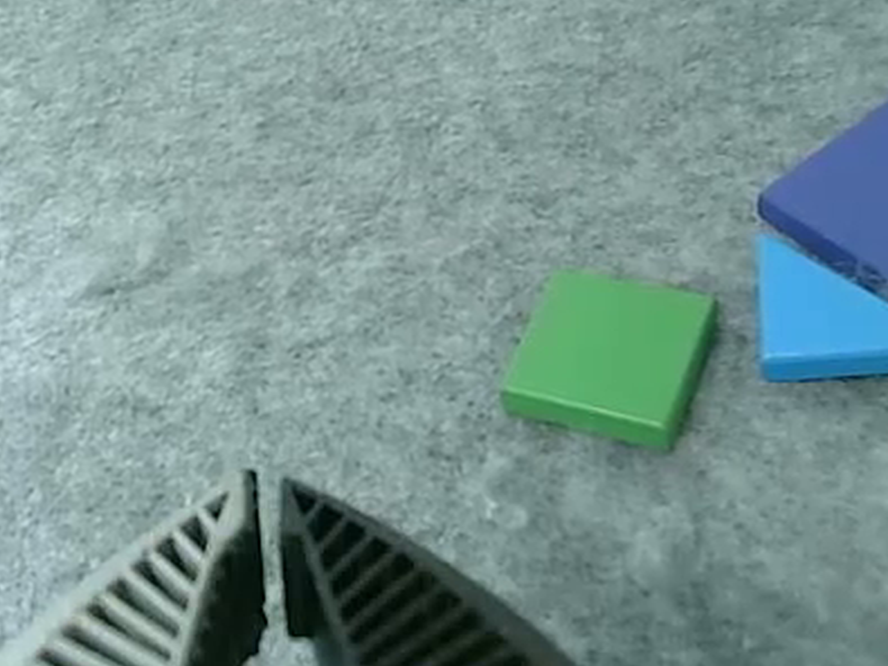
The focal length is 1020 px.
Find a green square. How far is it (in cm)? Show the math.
Position in the image: (612, 354)
Edges: (525, 334), (700, 376)
Apparent size = sqrt((700 - 525)^2 + (376 - 334)^2) = 180 px
Physical size: about 3.5 cm
Depth = focal length * physical size / apparent size = 1020 * 3.5 / 180 = 19.8 cm
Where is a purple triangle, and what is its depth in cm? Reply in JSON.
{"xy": [875, 196], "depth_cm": 21.5}
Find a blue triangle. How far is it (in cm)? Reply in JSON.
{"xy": [844, 320], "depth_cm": 20.1}
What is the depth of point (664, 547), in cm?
18.7
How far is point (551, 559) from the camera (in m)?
0.192
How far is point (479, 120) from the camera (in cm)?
26.5
